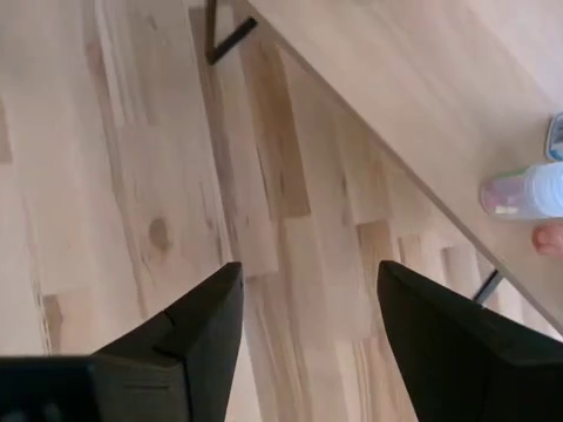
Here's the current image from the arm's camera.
Give me the range from the camera to pixel [425, 373]. In cm, please. A rough figure will do. Say it as you would aloud.
eight centimetres

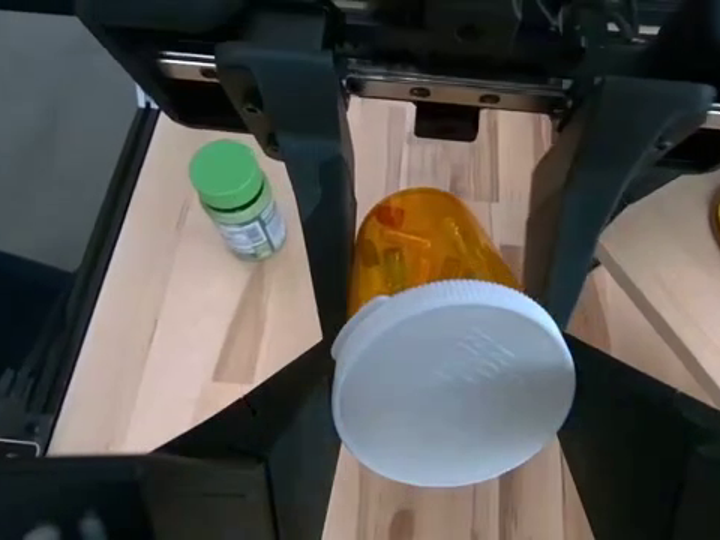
Give me the range from the camera to pixel [585, 38]. In cm, please. A rough figure will do. Say it as you would aloud.
twelve centimetres

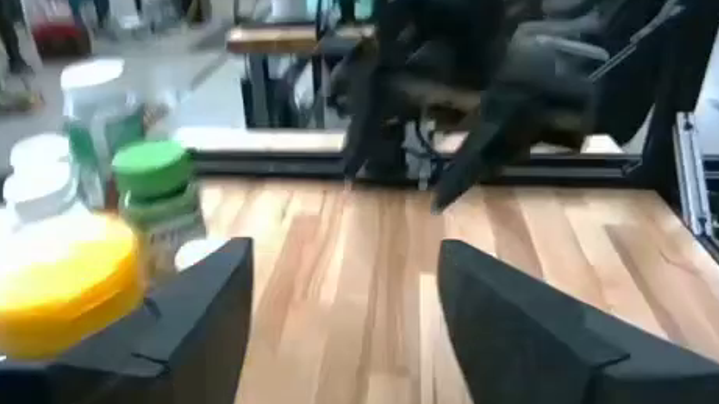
Give me the range from the camera to pixel [588, 245]. In cm, please. A rough figure will do. Say it as you would aloud.
sixty-one centimetres

